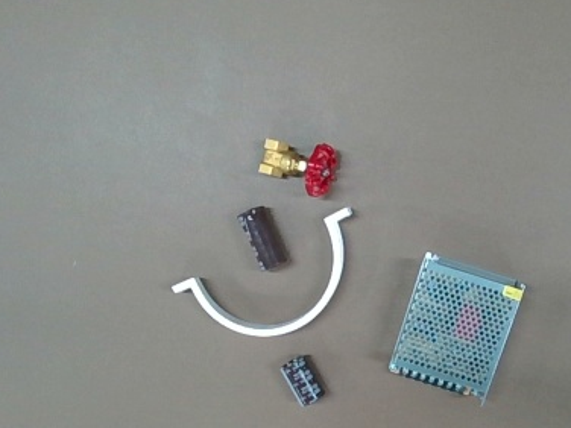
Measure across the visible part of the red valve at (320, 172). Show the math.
Physical span ≈ 5.0 cm
Opposite edges: (317, 197), (324, 144)
Span in the image = sqrt((324 - 317)^2 + (197 - 144)^2) = 53 px
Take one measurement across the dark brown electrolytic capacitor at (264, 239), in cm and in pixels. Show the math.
Physical span ≈ 6.3 cm
Opposite edges: (250, 208), (277, 266)
Span in the image = sqrt((277 - 250)^2 + (266 - 208)^2) = 64 px
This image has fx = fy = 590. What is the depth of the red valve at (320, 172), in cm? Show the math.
Distance from the camera = focal length * physical span / span in the image = 590 * 5.0 / 53 = 55.7 cm
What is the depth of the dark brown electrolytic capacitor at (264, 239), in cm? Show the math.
Distance from the camera = focal length * physical span / span in the image = 590 * 6.3 / 64 = 58.1 cm
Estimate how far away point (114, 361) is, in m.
0.640
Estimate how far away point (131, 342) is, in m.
0.636
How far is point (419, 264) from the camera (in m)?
0.608
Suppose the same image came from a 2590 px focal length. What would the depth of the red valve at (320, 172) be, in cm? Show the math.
Distance from the camera = focal length * physical span / span in the image = 2590 * 5.0 / 53 = 244.3 cm
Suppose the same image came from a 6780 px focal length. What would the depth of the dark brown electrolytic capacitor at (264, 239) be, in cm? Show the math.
Distance from the camera = focal length * physical span / span in the image = 6780 * 6.3 / 64 = 667.4 cm
